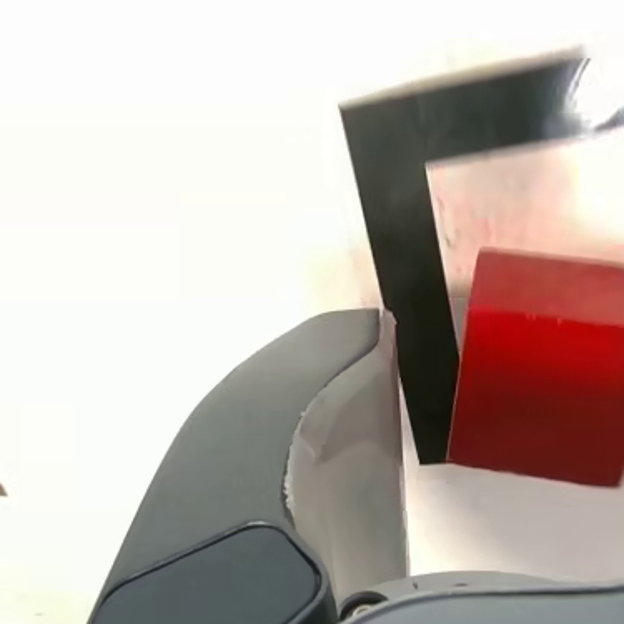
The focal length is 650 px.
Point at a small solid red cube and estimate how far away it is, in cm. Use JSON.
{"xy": [554, 365], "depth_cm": 13.7}
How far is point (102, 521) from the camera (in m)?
0.24
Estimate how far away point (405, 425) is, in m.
0.20
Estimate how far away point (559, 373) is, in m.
0.14
